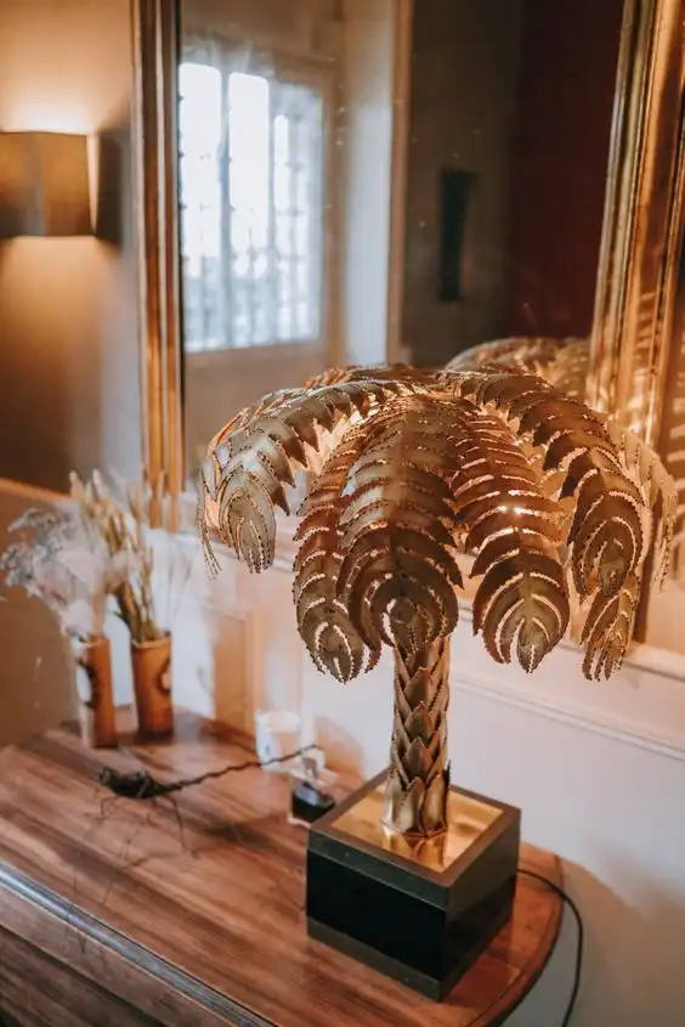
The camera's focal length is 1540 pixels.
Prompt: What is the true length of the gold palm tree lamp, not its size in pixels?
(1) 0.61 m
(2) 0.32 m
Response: (1)

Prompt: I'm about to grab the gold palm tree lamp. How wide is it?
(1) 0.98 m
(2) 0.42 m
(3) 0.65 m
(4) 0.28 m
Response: (2)

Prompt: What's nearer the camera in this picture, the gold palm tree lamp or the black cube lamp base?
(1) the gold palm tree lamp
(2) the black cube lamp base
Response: (1)

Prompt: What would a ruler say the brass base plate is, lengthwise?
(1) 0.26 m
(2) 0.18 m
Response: (2)

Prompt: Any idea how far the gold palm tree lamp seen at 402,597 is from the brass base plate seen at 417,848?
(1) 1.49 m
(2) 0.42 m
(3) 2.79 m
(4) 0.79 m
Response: (2)

